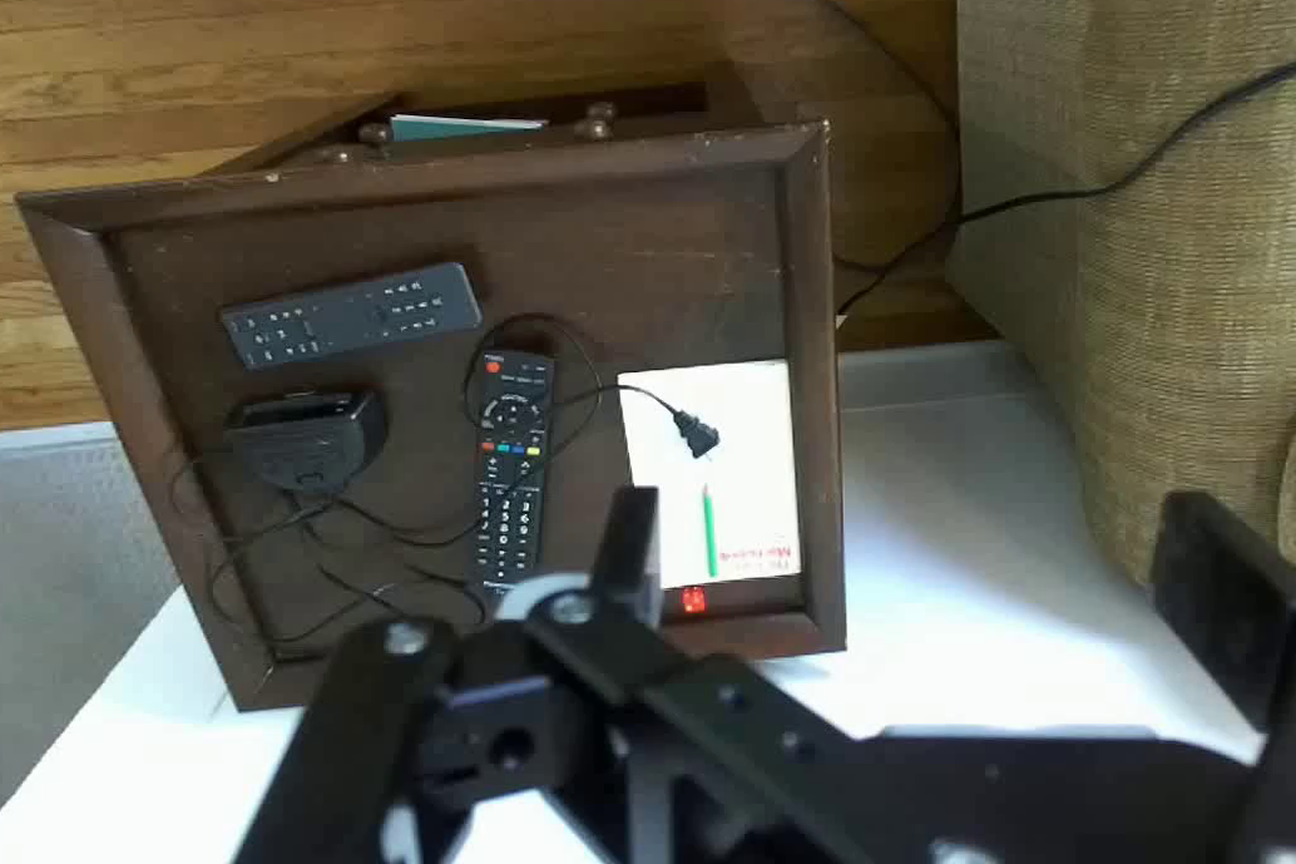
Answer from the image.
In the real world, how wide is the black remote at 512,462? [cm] 4.6 centimeters
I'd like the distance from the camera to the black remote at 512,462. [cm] 67.0 centimeters
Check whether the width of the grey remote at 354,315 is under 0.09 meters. Yes
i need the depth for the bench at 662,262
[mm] 634 millimeters
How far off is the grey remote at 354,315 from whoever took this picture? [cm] 61.8 centimeters
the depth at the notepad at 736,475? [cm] 70.3 centimeters
